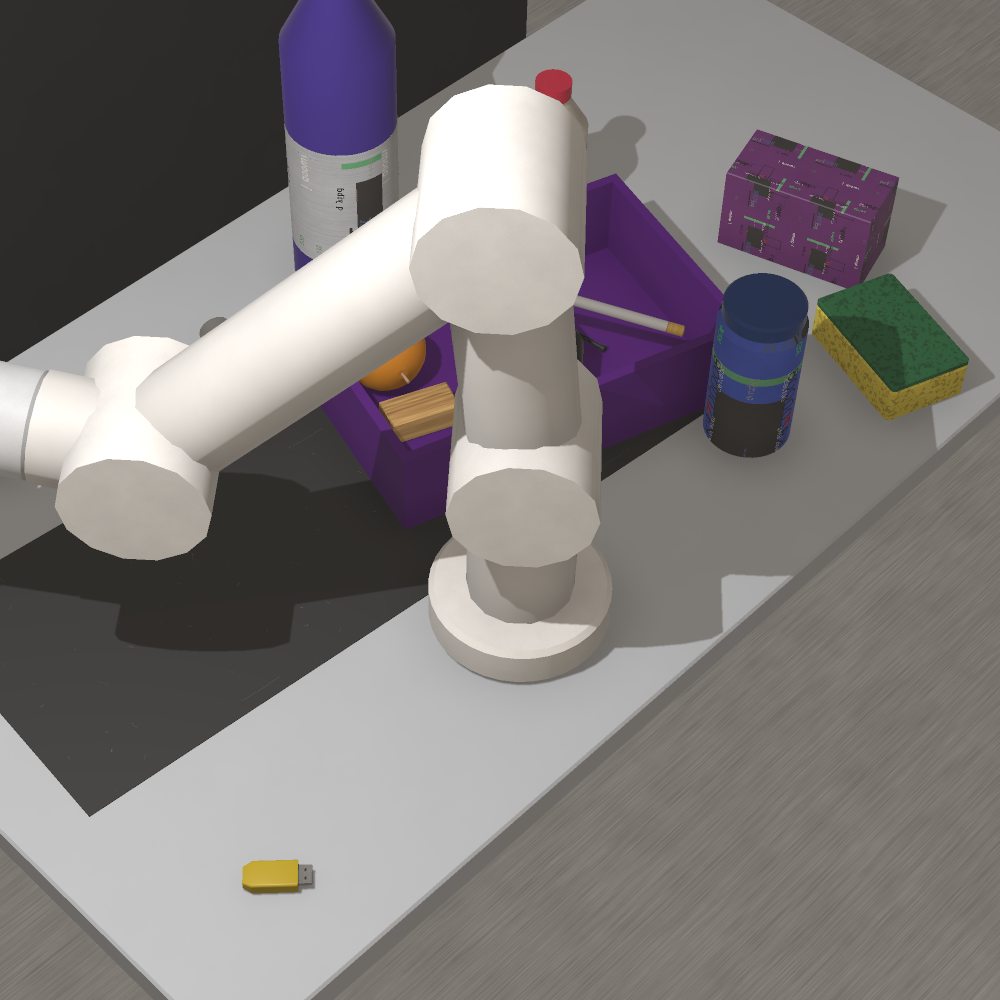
**Which one is more distant from the lens: the plug at column 275, row 876 or the block at column 420, row 411?**
the block

**How distant is the pen at column 629, row 316 from the plug at column 275, row 876 (metres)? Round it.**
approximately 0.5 m

**Is the pen at column 629, row 316 nearer the camera than point column 28, row 431, or is it the reverse?**
point column 28, row 431

**In the actual world, the sponge at column 889, row 346 is how far from the block at column 420, row 411 (metres)? Round it.**
approximately 0.4 m

**Estimate the distance between the camera and the sponge at column 889, row 346. Answer in metres. Round it.**
approximately 1.7 m

